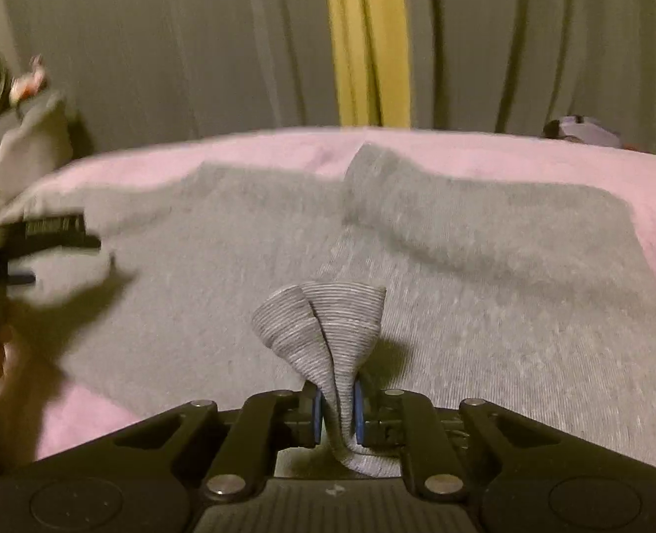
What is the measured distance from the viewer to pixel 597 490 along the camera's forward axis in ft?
0.144

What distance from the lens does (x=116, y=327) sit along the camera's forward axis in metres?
0.236

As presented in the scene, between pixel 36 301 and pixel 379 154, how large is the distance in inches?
13.52

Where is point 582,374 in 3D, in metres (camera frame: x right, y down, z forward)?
(0.136, 0.055, 0.160)

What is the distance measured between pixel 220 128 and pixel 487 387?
5.002 feet

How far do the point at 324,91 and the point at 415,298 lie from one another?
1.233 meters

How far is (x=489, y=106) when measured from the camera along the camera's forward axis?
112.5 cm

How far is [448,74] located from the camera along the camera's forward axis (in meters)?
1.086

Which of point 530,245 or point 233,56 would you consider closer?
point 530,245

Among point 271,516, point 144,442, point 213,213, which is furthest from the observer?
point 213,213

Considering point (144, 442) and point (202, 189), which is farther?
point (202, 189)

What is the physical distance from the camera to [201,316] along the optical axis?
23.6 cm

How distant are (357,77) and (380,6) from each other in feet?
0.900

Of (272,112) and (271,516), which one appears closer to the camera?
(271,516)

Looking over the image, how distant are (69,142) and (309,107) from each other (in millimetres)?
1325

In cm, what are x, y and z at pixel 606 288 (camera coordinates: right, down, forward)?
(18.4, 1.0, 19.9)

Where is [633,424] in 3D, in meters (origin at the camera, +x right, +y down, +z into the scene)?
(0.156, 0.076, 0.130)

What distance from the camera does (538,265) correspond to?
0.218m

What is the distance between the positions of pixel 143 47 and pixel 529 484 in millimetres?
1724

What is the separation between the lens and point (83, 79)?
4.420ft

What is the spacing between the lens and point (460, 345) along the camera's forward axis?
190mm

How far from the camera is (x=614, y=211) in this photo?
0.259 m

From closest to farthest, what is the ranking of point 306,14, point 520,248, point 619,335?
point 619,335 → point 520,248 → point 306,14
